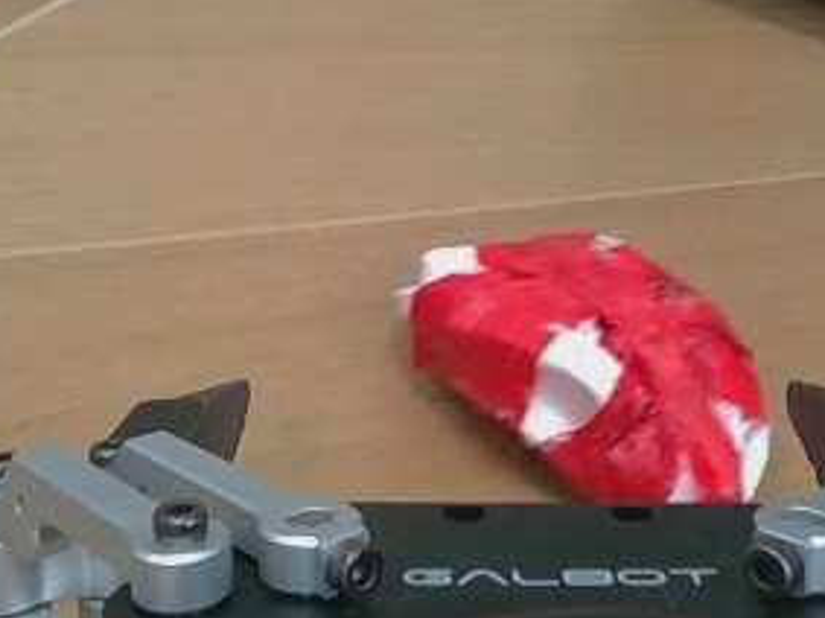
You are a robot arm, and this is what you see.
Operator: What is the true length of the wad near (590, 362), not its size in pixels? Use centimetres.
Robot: 8.9 cm
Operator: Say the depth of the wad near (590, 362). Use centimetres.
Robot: 24.0 cm
